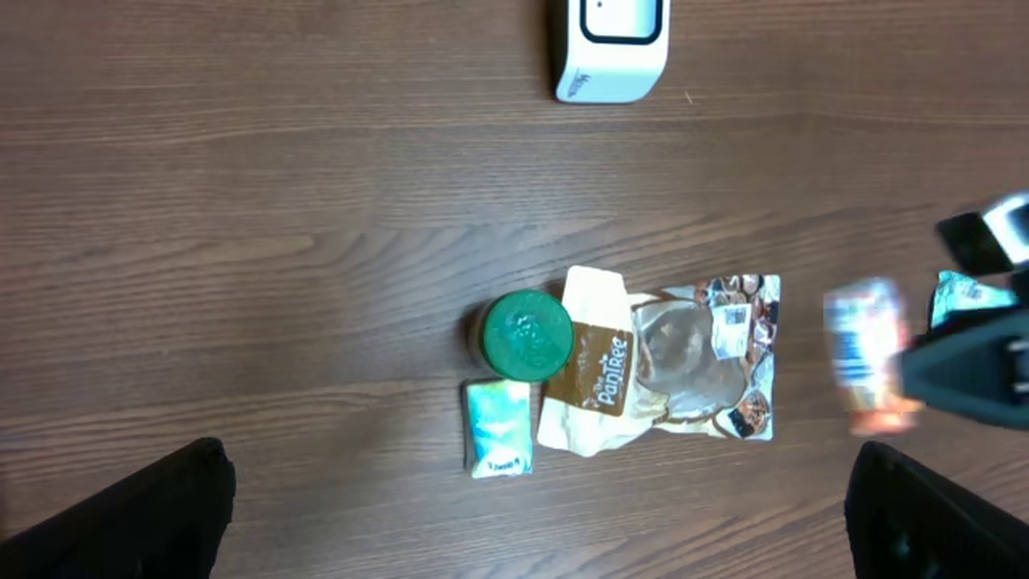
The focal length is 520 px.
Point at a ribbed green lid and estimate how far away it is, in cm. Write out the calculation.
Location: (526, 327)
Opposite edges: (483, 335), (573, 335)
Span in the image = 573 - 483 = 90 px
True span ~ 6.4 cm
Depth = focal length * true span / span in the image = 520 * 6.4 / 90 = 37.0 cm
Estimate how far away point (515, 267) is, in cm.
46.1
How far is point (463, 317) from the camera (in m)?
0.447
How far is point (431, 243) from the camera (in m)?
0.447
